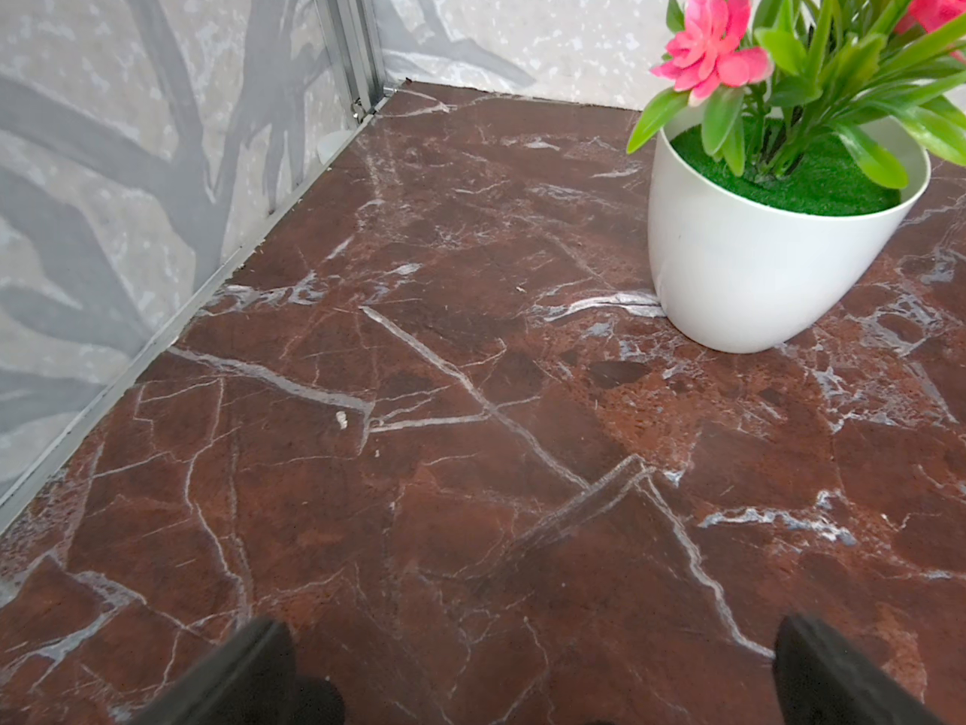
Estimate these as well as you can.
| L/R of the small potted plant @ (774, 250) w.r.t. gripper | right |
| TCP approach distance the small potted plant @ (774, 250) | 11 cm |
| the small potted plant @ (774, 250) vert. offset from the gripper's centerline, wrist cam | up by 4 cm |
